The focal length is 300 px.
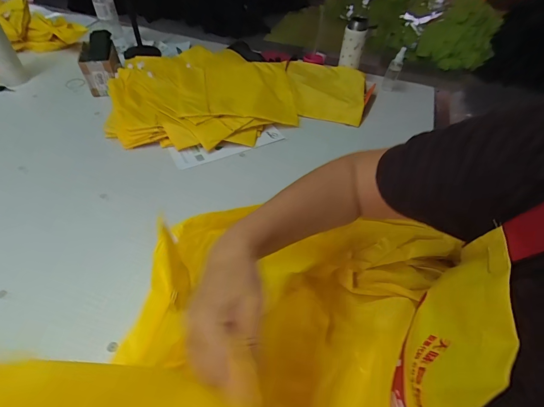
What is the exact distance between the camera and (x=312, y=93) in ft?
2.985

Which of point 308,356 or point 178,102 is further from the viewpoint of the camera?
point 178,102

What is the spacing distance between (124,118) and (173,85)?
189 mm

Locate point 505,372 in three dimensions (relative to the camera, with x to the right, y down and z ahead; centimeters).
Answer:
(15.4, 11.1, 20.0)

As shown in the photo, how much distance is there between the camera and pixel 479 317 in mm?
236

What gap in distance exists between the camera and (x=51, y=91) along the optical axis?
89.9cm

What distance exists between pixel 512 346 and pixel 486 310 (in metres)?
0.031

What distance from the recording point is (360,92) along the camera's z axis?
36.65 inches

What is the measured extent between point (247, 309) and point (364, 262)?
1.016 feet

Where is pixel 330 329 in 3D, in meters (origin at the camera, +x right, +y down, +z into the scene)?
(0.085, 0.184, 0.440)

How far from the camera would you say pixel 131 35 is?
110.7cm

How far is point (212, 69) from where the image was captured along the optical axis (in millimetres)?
926

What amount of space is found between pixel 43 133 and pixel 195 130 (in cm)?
39.9

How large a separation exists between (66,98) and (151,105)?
11.46 inches

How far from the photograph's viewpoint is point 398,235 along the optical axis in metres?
0.507

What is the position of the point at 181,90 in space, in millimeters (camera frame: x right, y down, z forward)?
(-261, -327, 874)

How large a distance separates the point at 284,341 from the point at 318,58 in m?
0.957

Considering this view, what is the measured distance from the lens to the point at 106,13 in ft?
3.261

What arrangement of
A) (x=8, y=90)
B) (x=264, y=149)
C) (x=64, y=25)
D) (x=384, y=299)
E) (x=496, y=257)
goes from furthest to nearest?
(x=64, y=25) > (x=8, y=90) > (x=264, y=149) > (x=384, y=299) > (x=496, y=257)

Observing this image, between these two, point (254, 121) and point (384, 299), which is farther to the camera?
point (254, 121)

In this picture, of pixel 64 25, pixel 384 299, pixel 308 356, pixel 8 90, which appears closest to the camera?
pixel 308 356

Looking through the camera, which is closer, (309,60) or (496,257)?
(496,257)

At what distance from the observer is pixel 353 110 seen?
92.3cm
